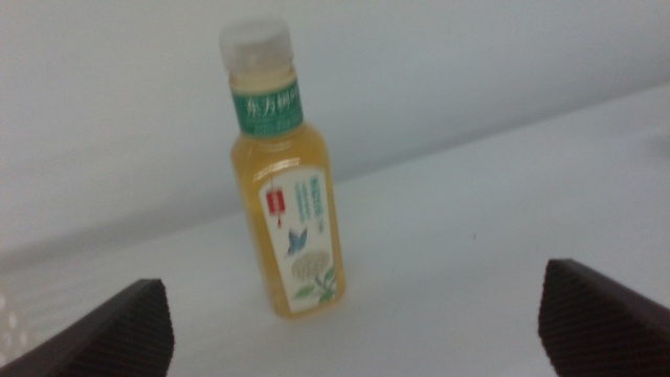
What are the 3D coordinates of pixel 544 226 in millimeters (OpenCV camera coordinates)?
(185, 32, 429)

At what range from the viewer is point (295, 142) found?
29.2 centimetres

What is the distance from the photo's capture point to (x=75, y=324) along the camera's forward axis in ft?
0.31

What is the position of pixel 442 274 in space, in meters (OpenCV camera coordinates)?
(0.086, 0.070, 0.399)

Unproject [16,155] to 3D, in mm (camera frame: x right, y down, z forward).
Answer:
(-300, -33, 440)

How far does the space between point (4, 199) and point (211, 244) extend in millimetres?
203

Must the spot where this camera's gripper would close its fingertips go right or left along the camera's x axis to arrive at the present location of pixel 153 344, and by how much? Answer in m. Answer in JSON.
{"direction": "left", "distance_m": 0.046}

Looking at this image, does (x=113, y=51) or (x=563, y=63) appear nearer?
(x=113, y=51)

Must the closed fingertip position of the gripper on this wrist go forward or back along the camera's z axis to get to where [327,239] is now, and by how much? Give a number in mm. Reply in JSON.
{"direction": "forward", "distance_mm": 211}

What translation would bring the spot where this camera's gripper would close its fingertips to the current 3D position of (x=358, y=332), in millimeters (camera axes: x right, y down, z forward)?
(11, 80, 247)

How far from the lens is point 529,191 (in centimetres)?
47.6

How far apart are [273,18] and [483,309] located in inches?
12.53

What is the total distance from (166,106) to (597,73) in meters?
0.52

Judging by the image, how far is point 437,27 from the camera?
50.4cm

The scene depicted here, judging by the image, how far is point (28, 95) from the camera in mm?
414

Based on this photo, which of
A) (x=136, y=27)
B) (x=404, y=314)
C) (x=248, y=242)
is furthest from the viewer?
(x=248, y=242)

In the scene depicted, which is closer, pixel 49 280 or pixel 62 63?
pixel 62 63

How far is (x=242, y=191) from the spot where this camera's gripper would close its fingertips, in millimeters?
198

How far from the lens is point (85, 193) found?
1.579 ft

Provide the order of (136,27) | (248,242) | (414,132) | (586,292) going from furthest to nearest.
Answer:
(414,132)
(248,242)
(136,27)
(586,292)

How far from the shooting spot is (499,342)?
0.34 meters

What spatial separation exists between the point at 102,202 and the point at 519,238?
0.41 metres

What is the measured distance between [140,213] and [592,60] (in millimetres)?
564

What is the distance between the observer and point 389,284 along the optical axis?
399 millimetres

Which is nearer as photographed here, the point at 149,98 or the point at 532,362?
the point at 532,362

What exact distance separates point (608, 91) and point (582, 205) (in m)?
0.26

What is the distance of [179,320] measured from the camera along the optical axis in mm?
397
